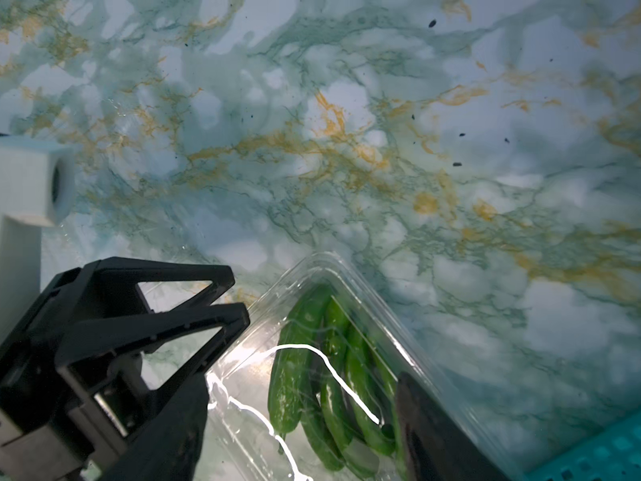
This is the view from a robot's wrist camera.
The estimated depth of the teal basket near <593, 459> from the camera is 5.5 inches.
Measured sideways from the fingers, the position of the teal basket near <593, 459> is 6.2 inches right.
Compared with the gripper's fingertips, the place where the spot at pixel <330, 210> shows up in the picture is higher.
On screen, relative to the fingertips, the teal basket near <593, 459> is lower.
